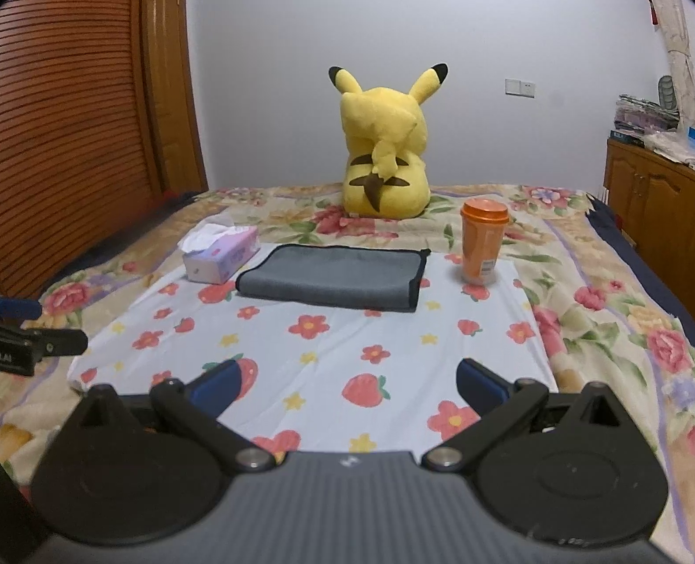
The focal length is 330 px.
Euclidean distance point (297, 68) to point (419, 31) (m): 0.71
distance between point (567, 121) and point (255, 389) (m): 1.95
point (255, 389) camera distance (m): 0.35
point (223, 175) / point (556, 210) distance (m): 1.94
